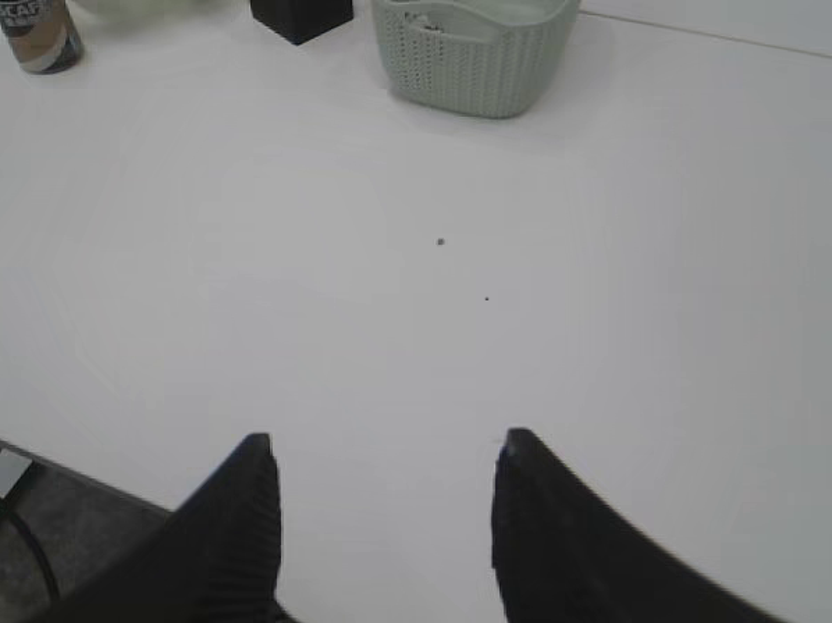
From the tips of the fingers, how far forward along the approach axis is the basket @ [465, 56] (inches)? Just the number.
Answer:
17.2
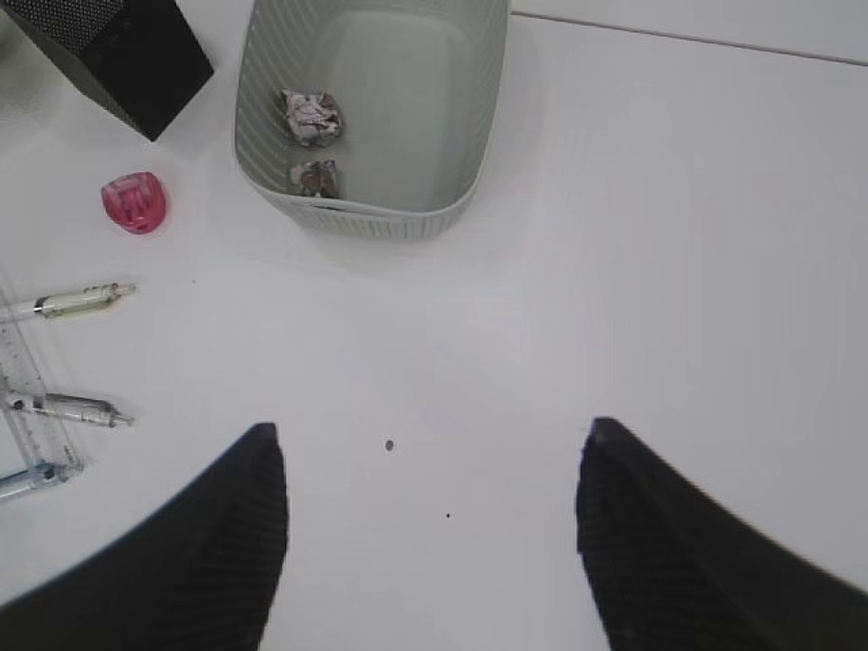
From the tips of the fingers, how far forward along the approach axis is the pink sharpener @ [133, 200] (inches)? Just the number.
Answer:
14.0
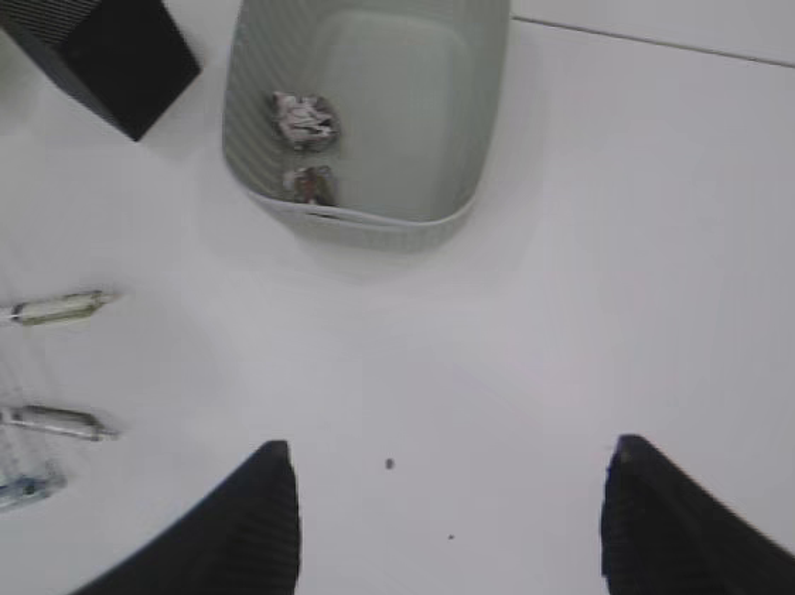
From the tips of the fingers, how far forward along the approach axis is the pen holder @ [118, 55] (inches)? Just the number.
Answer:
13.9
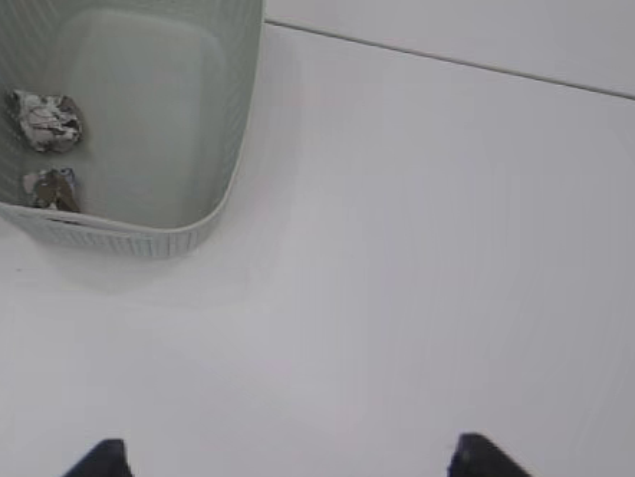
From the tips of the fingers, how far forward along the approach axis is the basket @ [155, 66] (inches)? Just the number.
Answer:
16.9
